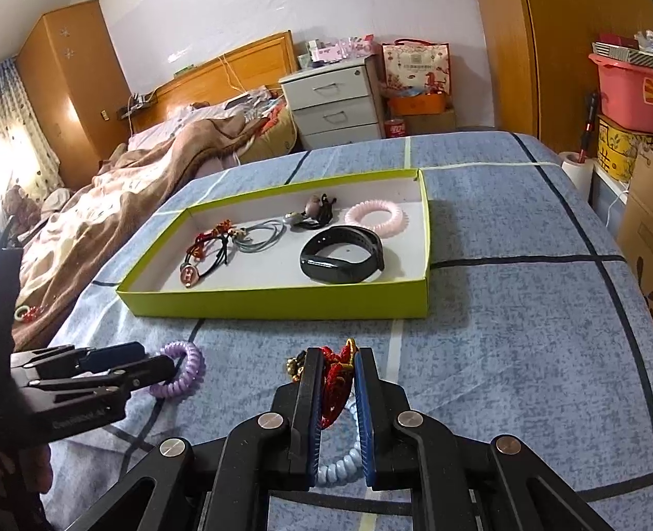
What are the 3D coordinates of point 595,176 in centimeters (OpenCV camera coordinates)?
(87.5, -30.5, 73.7)

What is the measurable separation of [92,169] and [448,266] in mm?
2579

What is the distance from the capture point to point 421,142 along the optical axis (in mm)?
396

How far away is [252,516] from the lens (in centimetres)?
4.3

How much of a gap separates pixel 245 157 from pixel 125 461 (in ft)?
3.64

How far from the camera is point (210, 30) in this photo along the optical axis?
1.53 m

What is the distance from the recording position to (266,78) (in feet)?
5.22

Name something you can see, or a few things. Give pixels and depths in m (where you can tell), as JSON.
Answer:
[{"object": "red cord bracelet", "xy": [336, 387]}, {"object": "blue bedspread", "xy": [520, 345], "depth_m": 0.151}]

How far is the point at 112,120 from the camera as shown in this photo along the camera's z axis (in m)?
1.82

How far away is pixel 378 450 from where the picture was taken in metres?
0.07

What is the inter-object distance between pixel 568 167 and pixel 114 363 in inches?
45.72

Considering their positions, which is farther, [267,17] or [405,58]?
[267,17]

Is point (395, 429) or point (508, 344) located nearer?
point (395, 429)

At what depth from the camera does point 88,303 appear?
0.31 metres

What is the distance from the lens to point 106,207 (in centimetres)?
96.0

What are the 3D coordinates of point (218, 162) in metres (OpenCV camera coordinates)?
(-0.347, -0.331, 0.950)

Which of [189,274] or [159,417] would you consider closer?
[159,417]

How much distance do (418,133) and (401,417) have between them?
1.65 meters
